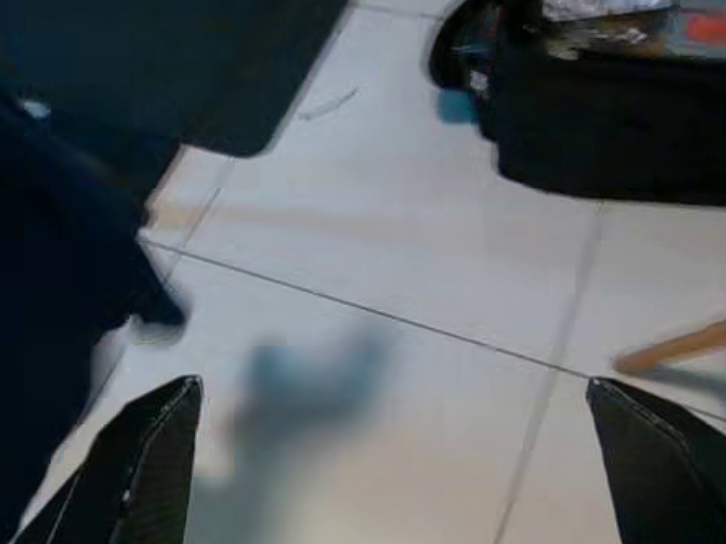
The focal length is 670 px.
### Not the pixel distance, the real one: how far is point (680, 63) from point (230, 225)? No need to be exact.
Point (680, 63) and point (230, 225) sit about 62 centimetres from each other.

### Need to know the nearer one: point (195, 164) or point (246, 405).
Comparing point (195, 164) with point (246, 405), the nearer to the camera is point (246, 405).

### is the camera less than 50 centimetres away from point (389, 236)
no

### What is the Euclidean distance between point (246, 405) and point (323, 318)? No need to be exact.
The distance of point (246, 405) from point (323, 318) is about 15 centimetres.

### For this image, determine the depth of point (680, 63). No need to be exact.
The distance from the camera to point (680, 63) is 80 centimetres.

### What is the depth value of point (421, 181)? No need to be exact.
The distance between the lens and point (421, 181) is 98 centimetres.

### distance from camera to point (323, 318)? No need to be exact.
Seen from the camera, point (323, 318) lies at a depth of 89 centimetres.

